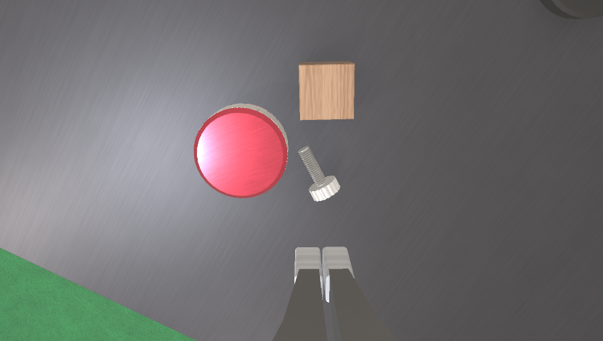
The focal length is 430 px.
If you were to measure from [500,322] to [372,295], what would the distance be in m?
0.150

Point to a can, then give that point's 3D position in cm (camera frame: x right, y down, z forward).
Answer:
(241,150), at (-5.4, -1.7, 38.3)

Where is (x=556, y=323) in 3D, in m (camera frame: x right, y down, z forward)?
(0.285, 0.172, 0.480)

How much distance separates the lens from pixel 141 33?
38.6cm

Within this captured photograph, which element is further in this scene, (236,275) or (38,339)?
(38,339)

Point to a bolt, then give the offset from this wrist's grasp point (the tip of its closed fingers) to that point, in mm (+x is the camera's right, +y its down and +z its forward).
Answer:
[321, 181], offset (11, -22, 251)

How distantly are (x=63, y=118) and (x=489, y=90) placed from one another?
405mm

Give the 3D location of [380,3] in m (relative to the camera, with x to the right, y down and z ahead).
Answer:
(0.070, -0.148, 0.381)

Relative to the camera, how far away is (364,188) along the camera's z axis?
1.416 ft

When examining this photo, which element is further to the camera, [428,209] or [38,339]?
[38,339]

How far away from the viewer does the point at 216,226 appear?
442mm

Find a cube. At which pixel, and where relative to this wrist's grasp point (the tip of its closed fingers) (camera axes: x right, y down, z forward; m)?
(326, 90), offset (0.014, -0.099, 0.200)

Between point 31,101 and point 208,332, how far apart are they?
0.979 ft

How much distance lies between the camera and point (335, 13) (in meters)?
0.383

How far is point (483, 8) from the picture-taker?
383 millimetres

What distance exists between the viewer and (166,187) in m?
0.429

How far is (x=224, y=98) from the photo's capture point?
0.404 m

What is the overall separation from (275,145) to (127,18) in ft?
0.572

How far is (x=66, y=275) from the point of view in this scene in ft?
1.500
